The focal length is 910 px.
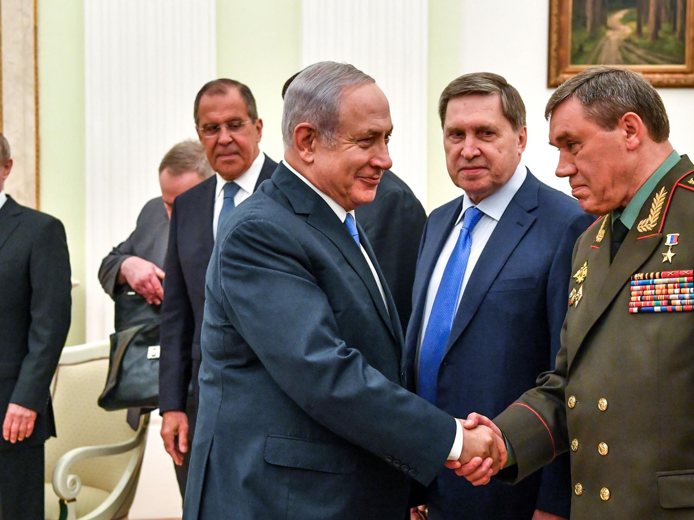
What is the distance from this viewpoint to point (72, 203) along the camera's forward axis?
551 centimetres

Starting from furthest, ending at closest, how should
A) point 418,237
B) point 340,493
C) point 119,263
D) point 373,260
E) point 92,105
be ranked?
point 92,105 → point 119,263 → point 418,237 → point 373,260 → point 340,493

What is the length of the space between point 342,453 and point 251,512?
8.3 inches

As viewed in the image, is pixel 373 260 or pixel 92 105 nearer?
pixel 373 260

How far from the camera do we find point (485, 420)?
2.09m

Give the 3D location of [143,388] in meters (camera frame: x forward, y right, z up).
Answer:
(3.34, -0.75, -0.47)

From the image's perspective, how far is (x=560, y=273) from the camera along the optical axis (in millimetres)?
2202

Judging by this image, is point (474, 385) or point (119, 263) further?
point (119, 263)

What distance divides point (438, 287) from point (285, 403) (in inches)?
29.1

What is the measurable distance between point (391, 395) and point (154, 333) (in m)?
1.87

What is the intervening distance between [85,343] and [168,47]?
6.06 feet

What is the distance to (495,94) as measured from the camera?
245 centimetres

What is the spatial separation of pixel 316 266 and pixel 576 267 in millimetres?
637

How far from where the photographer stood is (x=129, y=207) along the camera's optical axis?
5404 millimetres

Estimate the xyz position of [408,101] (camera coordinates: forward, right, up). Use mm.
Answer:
(5504, 372, 964)

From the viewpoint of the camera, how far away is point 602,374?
1.83 metres

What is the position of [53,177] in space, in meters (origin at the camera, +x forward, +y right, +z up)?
(5.49, -1.77, 0.50)

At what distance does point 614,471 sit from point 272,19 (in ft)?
14.2

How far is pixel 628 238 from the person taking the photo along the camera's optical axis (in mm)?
1904

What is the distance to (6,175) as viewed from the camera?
3605 mm

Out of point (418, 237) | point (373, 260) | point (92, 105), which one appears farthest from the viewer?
point (92, 105)

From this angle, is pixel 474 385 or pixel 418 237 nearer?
pixel 474 385

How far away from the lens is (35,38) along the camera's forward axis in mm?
5444
